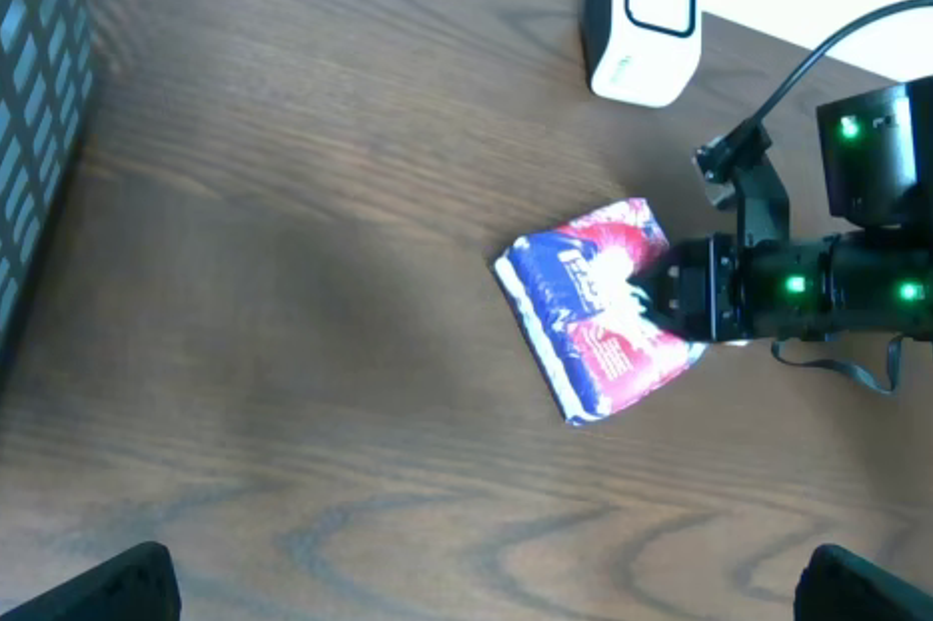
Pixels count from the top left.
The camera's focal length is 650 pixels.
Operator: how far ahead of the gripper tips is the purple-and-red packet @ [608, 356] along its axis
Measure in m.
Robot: about 0.321 meters
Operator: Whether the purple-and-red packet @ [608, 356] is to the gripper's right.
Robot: yes
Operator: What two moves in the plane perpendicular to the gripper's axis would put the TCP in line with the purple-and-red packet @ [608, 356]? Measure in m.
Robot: right: 0.083 meters; down: 0.124 meters
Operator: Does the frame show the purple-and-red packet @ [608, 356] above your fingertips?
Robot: yes
